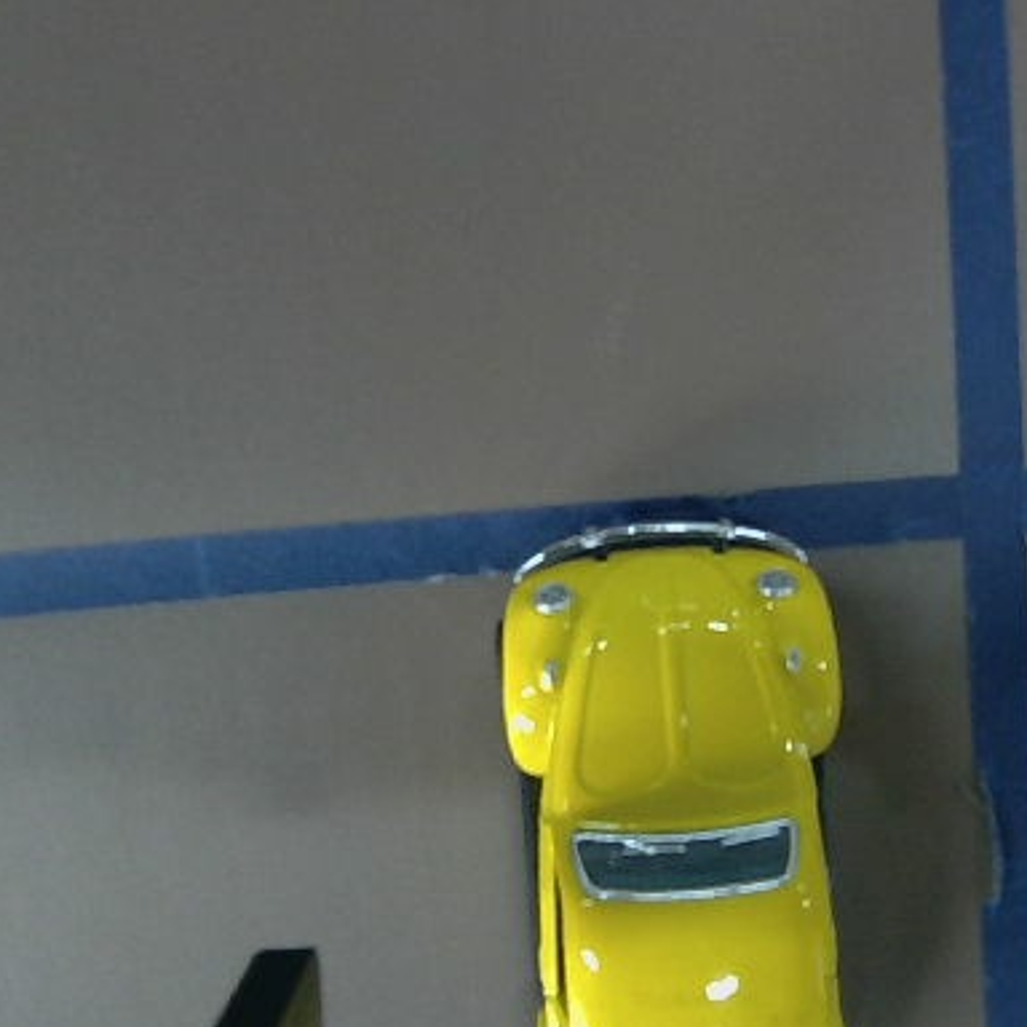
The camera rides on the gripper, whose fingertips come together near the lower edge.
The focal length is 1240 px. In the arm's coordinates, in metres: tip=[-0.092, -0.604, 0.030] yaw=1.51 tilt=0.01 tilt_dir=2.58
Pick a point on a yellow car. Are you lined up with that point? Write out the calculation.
Yellow car: pixel (680, 905)
Where the gripper would land: (688, 973)
Gap right in the picture ~ 0.000 m
Gap up in the picture ~ 0.008 m
Picture right, in the arm's axes = (cos(yaw), sin(yaw)) = (cos(1.51), sin(1.51)) = (0.061, 0.998)
Picture up, in the arm's axes = (-sin(yaw), cos(yaw)) = (-0.998, 0.061)
Move = gap right * picture right + gap up * picture up = 0.000 * (0.061, 0.998) + 0.008 * (-0.998, 0.061) = (-0.008, 0.000) m
New position = tip + move = (-0.092, -0.604) + (-0.008, 0.000) = (-0.100, -0.604) m
Length of the move = sqrt((-0.008)**2 + 0.000**2) = 0.008 m
Lined up (within 0.02 m)? 0.008 < 0.02, so yes
